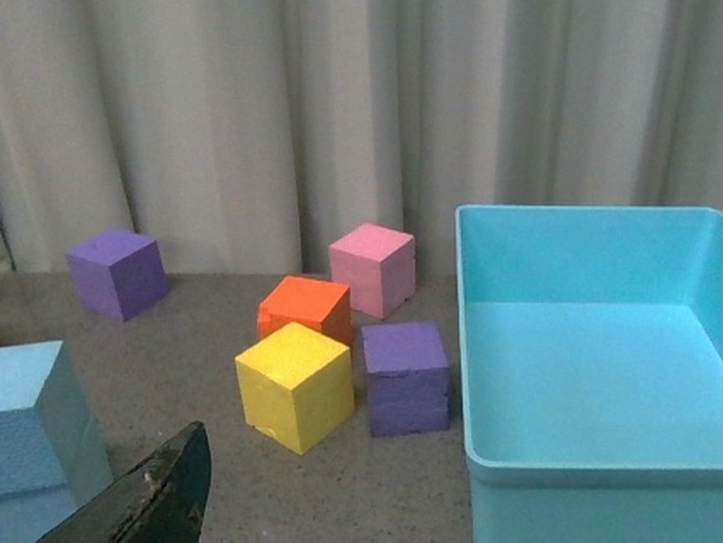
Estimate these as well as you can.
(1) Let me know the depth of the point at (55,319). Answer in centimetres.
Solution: I'd estimate 67.0 cm.
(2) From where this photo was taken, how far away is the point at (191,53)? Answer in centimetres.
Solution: About 62.9 cm from the camera.
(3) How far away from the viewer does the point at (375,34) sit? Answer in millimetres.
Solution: It's 615 mm away.
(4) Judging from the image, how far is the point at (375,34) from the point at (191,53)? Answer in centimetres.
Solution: Looks like 16.7 cm.
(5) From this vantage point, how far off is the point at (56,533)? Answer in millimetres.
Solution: I'd say 77 mm.
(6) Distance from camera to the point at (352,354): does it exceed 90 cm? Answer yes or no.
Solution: no
